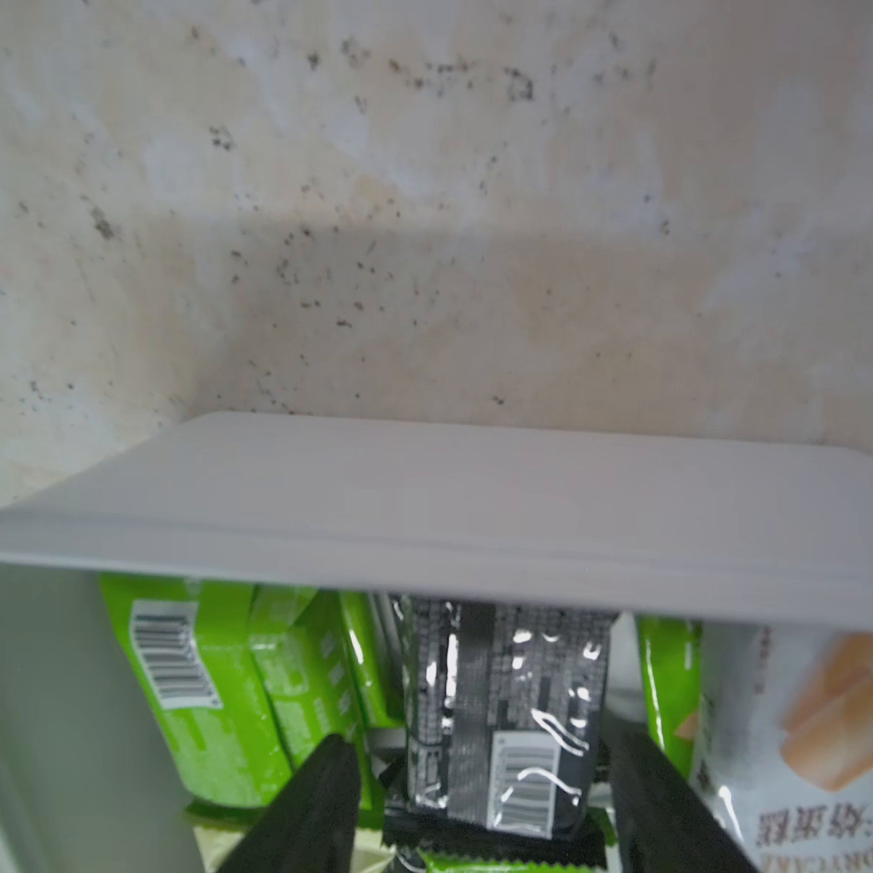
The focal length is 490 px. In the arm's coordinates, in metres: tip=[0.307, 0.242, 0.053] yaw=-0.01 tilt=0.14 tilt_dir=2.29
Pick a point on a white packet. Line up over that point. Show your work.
White packet: pixel (825, 707)
Where the gripper would land: (495, 699)
Gap right in the image: about 0.062 m
Gap up in the image: about 0.009 m
Image right, in the arm's axes = (cos(yaw), sin(yaw)) = (cos(-0.01), sin(-0.01)) = (1.000, -0.010)
Image up, in the arm's axes = (-sin(yaw), cos(yaw)) = (0.010, 1.000)
Move = gap right * image right + gap up * image up = 0.062 * (1.000, -0.010) + 0.009 * (0.010, 1.000) = (0.062, 0.008) m
New position = tip + move = (0.307, 0.242) + (0.062, 0.008) = (0.369, 0.250) m
Length of the move = sqrt(0.062^2 + 0.008^2) = 0.063 m
Lined up before moving (within 0.02 m)? 0.063 >= 0.02, so no
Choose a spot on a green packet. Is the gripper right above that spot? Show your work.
Green packet: pixel (665, 692)
Where the gripper would land: (495, 699)
Gap right in the image: about 0.037 m
Gap up in the image: about -0.001 m
Image right, in the arm's axes = (cos(yaw), sin(yaw)) = (cos(-0.01), sin(-0.01)) = (1.000, -0.010)
Image up, in the arm's axes = (-sin(yaw), cos(yaw)) = (0.010, 1.000)
Move = gap right * image right + gap up * image up = 0.037 * (1.000, -0.010) + (-0.001) * (0.010, 1.000) = (0.037, -0.001) m
New position = tip + move = (0.307, 0.242) + (0.037, -0.001) = (0.344, 0.241) m
Length of the move = sqrt(0.037^2 + (-0.001)^2) = 0.037 m
Lined up (within 0.02 m)? 0.037 >= 0.02, so no
